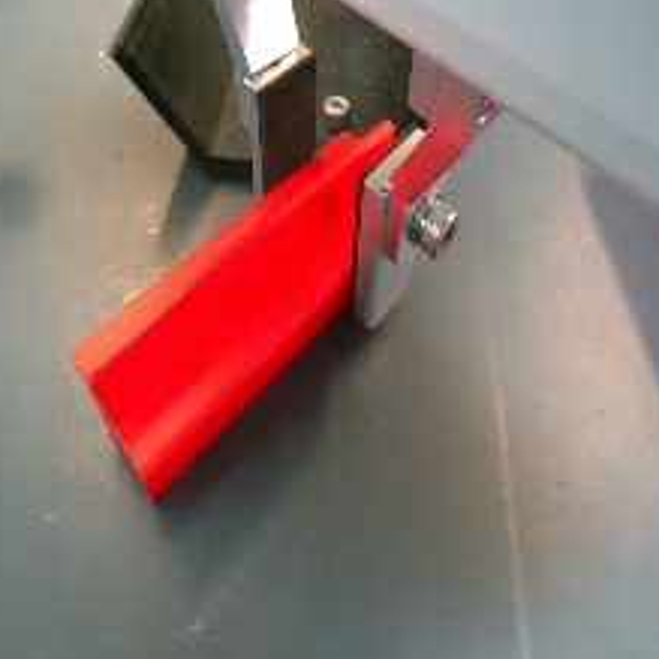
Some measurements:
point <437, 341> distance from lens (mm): 148
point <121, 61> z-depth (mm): 150
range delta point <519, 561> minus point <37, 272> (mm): -32
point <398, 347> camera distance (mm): 146
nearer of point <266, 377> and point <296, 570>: point <296, 570>
